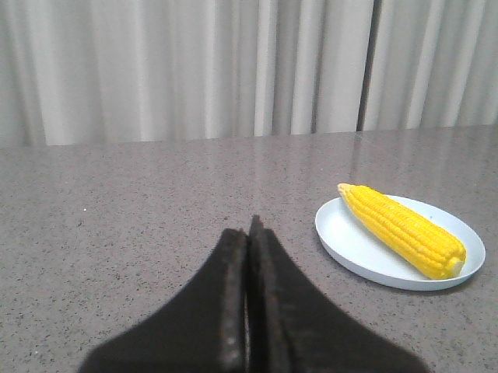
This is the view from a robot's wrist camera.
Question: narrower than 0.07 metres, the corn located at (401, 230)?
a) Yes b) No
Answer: a

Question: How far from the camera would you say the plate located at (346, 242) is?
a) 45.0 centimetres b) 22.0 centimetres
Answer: a

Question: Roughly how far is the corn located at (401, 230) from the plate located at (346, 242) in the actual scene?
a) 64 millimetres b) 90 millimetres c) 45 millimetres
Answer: a

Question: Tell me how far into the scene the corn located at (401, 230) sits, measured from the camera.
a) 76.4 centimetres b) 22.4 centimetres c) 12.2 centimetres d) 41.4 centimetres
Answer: d

